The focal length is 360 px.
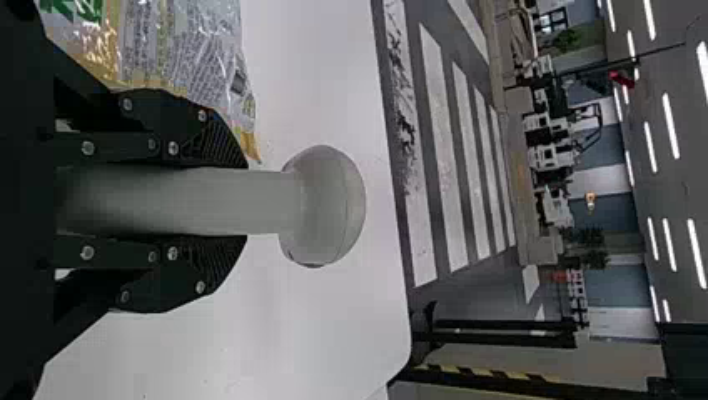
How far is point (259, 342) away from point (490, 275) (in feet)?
13.959

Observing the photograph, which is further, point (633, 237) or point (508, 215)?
point (633, 237)

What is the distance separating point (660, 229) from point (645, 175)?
5.196ft

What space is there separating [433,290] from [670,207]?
314.90 inches

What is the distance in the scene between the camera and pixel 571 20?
477.19 inches

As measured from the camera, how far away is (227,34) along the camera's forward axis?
10.43 inches

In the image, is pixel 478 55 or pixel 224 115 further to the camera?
pixel 478 55

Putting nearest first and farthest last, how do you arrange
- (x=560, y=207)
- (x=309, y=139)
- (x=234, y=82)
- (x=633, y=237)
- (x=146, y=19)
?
(x=146, y=19) < (x=234, y=82) < (x=309, y=139) < (x=560, y=207) < (x=633, y=237)

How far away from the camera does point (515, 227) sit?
6.092 metres

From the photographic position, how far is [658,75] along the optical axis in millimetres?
7062

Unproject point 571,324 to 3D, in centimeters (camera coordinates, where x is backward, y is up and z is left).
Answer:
(-217.7, -76.3, -128.3)

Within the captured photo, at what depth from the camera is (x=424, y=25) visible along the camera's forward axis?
11.177ft

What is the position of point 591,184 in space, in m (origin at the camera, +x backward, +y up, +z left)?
(-12.419, 0.493, -8.005)

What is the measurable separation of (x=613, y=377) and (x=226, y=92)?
2386 mm

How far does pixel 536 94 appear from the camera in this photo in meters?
8.299

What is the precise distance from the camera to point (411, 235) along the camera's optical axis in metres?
2.495

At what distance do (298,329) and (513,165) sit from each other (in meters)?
6.812

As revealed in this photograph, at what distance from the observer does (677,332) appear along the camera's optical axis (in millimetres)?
1121

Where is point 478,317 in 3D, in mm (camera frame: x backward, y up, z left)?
(-3586, -1185, -1176)

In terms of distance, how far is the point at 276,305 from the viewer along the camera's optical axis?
35.9 centimetres

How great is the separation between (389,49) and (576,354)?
2.369 meters

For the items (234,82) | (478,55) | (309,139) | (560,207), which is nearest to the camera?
(234,82)

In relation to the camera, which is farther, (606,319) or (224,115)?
(606,319)
